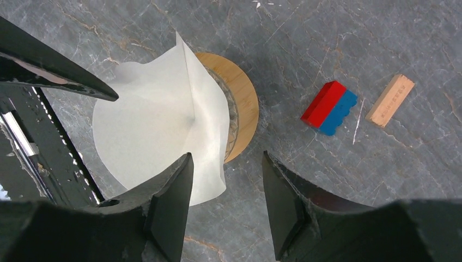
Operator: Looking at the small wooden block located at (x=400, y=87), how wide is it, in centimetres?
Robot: 2.8 cm
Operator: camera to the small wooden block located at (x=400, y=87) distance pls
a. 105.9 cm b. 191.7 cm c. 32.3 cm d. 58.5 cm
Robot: c. 32.3 cm
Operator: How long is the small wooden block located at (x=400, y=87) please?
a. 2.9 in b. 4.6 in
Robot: a. 2.9 in
